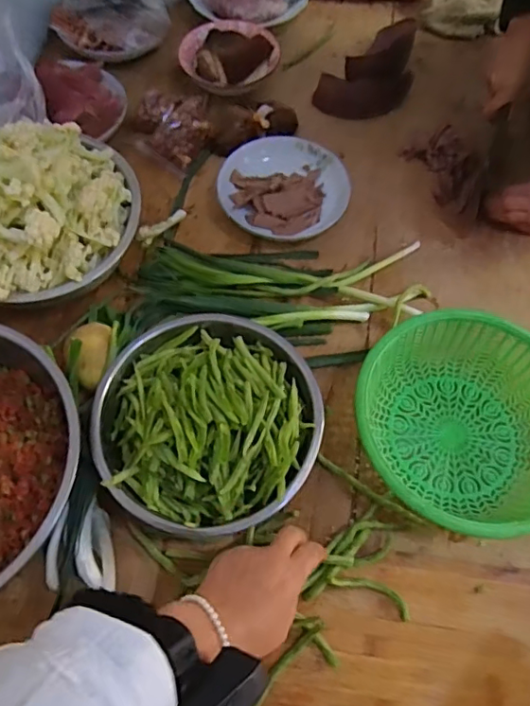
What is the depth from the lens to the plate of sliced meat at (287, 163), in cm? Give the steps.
Edge pixels: (215, 188), (351, 188)
Physical size parallel to the image plane ≈ 18.2 cm
Size in pixels = 351 − 215 = 136 px
Focal length ≈ 560 px
Distance = focal length × physical size ÷ size in pixels = 560 × 18.2 ÷ 136 = 74.9 cm
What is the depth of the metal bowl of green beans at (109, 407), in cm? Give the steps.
Edge pixels: (89, 427), (323, 427)
Physical size parallel to the image plane ≈ 23.5 cm
Size in pixels = 323 − 89 = 234 px
Distance = focal length × physical size ÷ size in pixels = 560 × 23.5 ÷ 234 = 56.2 cm
